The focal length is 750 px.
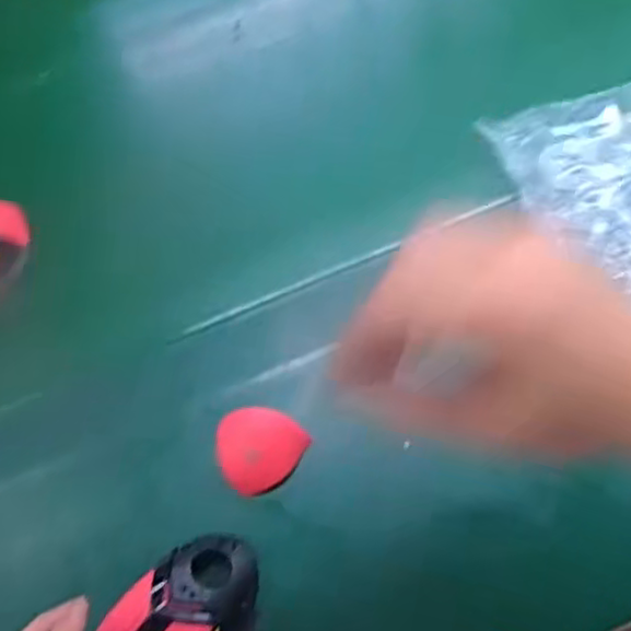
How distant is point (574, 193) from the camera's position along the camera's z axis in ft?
1.795

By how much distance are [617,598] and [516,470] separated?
0.107 meters

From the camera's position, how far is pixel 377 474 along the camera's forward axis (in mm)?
511

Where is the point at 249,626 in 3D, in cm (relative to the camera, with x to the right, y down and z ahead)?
(-4.2, 20.3, 49.7)

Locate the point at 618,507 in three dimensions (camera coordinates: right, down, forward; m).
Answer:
(0.199, 0.127, 0.488)

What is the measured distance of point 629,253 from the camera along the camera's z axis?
20.18 inches

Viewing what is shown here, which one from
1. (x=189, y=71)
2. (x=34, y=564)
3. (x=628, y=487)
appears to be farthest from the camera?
(x=189, y=71)

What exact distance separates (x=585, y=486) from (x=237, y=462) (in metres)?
0.231

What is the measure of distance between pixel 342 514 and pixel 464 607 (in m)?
0.101

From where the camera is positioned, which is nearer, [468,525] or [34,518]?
[468,525]

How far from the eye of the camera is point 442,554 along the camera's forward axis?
0.497 meters

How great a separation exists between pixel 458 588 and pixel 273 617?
123 mm

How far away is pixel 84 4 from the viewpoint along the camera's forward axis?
0.680 m

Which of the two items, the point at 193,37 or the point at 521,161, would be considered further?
the point at 193,37

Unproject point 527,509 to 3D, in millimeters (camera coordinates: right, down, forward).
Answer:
(142, 129, 498)

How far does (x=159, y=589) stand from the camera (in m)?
0.476

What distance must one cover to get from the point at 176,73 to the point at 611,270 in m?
0.409

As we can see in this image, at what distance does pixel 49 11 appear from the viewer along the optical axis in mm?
679

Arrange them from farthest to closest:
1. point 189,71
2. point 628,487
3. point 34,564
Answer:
point 189,71
point 34,564
point 628,487

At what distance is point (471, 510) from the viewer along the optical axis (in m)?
0.497

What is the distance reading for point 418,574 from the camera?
49.7cm

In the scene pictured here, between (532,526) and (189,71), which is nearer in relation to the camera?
(532,526)

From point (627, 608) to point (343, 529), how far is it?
0.194 metres
